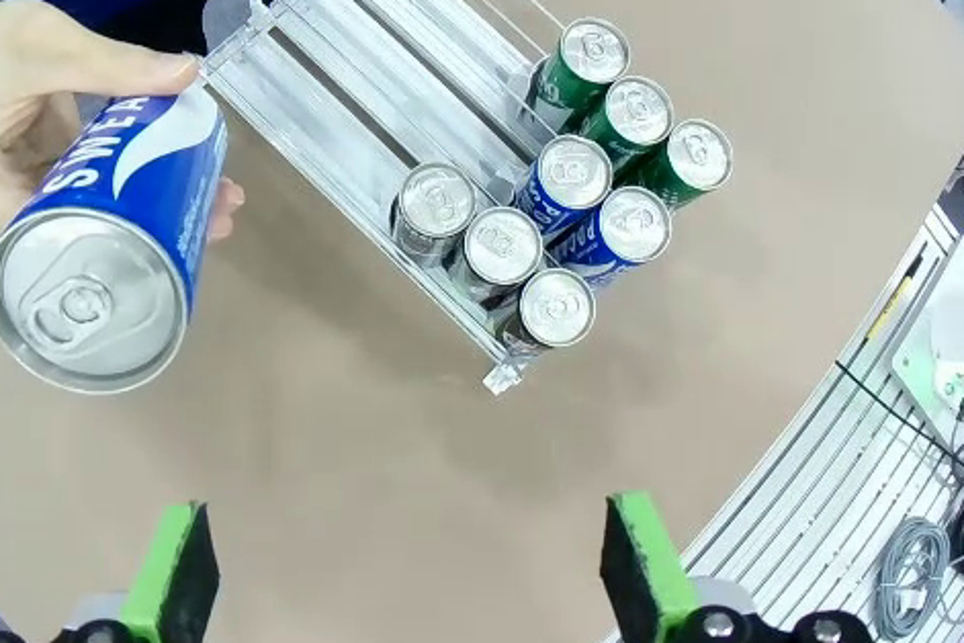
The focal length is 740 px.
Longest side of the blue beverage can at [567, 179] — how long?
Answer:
I make the blue beverage can at [567, 179] about 66 millimeters.
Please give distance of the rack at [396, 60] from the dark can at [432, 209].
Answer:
It's about 201 millimeters.
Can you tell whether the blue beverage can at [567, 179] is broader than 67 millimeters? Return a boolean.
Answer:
false
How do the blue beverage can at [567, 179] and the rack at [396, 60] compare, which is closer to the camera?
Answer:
The blue beverage can.
